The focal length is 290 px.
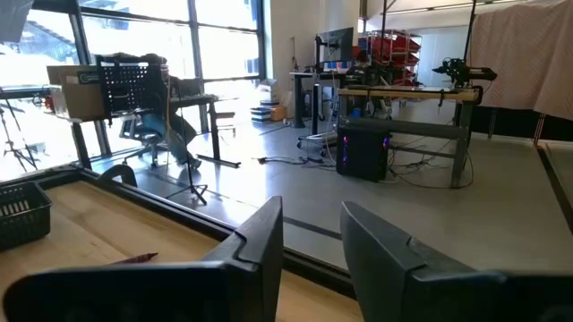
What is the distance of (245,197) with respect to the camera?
2.625 m

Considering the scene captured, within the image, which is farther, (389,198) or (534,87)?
(534,87)

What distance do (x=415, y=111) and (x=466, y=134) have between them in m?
1.447

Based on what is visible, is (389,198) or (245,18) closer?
(389,198)

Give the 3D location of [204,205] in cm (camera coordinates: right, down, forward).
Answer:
(-74.7, 37.7, 249.2)

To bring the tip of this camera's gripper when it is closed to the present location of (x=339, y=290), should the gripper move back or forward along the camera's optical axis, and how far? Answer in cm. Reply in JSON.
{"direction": "forward", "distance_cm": 22.1}

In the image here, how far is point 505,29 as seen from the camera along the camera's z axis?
118.37 inches

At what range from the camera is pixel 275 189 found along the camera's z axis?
9.115 ft

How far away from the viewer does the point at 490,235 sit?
1.958 metres

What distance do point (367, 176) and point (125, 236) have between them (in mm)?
2747

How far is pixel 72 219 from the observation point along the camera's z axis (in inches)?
19.44

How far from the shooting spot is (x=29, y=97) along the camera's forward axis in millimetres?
3006

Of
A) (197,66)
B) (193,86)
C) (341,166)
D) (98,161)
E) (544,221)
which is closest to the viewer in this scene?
(544,221)

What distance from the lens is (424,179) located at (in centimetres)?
291.4

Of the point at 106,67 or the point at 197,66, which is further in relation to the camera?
the point at 197,66

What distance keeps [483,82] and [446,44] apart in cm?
123.7

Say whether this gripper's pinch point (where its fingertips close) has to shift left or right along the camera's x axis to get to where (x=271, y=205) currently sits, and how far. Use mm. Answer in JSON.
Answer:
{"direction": "left", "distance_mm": 17}

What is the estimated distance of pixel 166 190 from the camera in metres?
2.778

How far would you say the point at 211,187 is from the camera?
2831mm

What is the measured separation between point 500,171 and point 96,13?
4.959 meters

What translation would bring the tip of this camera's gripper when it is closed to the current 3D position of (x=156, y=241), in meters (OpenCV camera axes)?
(-0.212, 0.100, 0.320)

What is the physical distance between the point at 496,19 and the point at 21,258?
396.8 cm

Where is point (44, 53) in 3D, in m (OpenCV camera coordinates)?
(-2.759, -1.208, 3.204)

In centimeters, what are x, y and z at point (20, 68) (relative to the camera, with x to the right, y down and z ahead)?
(-290.4, -99.6, 307.8)

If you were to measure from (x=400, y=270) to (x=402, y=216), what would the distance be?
92.46 inches

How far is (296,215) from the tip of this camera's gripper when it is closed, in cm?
221.7

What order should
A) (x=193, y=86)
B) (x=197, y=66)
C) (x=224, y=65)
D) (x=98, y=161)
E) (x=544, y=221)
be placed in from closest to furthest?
(x=544, y=221)
(x=193, y=86)
(x=98, y=161)
(x=197, y=66)
(x=224, y=65)
